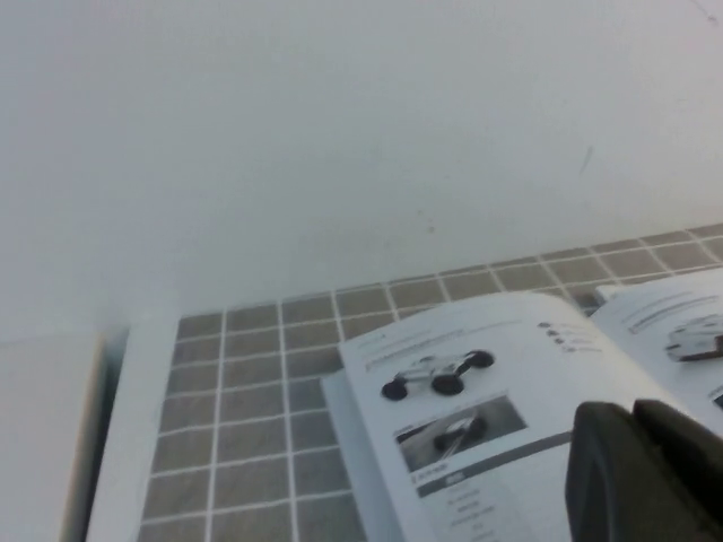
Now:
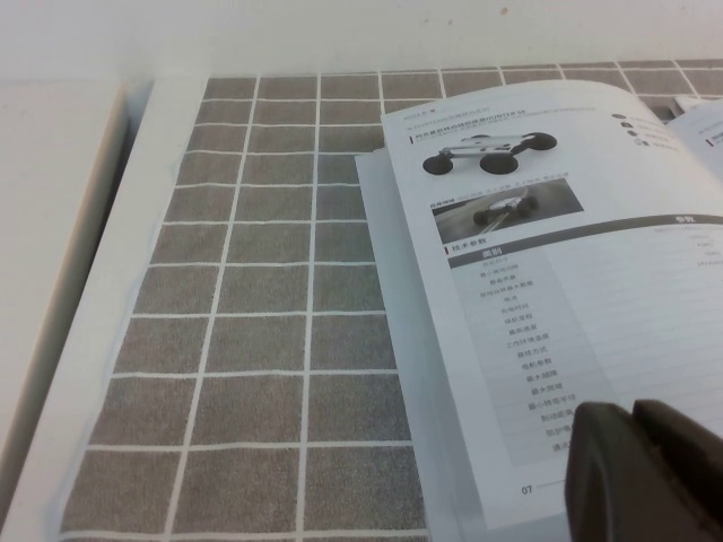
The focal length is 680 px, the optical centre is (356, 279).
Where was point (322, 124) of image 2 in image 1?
[287, 351]
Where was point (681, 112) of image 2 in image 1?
[603, 301]
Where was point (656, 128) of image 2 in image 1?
[581, 330]
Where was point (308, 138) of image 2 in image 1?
[276, 366]
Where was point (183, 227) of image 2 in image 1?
[169, 477]
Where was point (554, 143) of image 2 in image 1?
[492, 360]
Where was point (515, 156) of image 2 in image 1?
[461, 376]
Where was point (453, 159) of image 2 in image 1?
[407, 384]
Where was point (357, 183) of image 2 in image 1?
[326, 407]
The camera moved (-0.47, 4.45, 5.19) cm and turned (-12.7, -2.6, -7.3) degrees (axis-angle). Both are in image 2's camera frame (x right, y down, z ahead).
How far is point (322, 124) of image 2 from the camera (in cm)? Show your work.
Same point in image 1: (287, 351)
Lens distortion: small
Corrected for the turn = (287, 351) rotated by (12.7, 2.6, 7.3) degrees = (319, 193)
Shift in y = 193 - 124 = 69 px
Pixels from centre = 193 - 279 = -86 px
Depth = (focal length * move down - pixels from centre * move ahead) / shift = (680 * 4.45 - (-86) * 5.19) / 69 = (3026 - (-446.34)) / 69 = 3472.34 / 69 = 50.3 cm
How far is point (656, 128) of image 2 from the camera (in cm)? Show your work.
Same point in image 1: (581, 330)
Lens distortion: small
Corrected for the turn = (581, 330) rotated by (12.7, 2.6, 7.3) degrees = (618, 209)
Shift in y = 209 - 128 = 81 px
Pixels from centre = 209 - 279 = -70 px
Depth = (focal length * move down - pixels from centre * move ahead) / shift = (680 * 4.45 - (-70) * 5.19) / 81 = (3026 - (-363.3)) / 81 = 3389.3 / 81 = 41.8 cm
